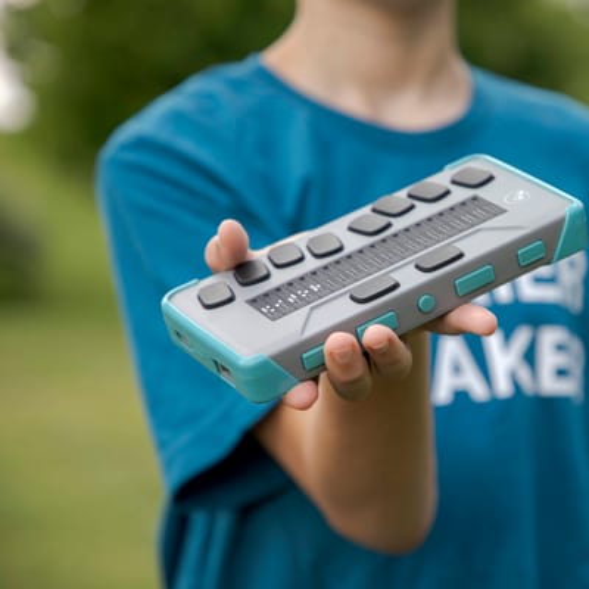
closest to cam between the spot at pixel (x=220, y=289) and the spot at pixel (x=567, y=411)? spot at pixel (x=220, y=289)
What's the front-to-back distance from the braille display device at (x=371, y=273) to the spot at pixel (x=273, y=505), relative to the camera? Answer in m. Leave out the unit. 0.128
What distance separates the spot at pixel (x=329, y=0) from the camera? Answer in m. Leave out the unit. 0.868
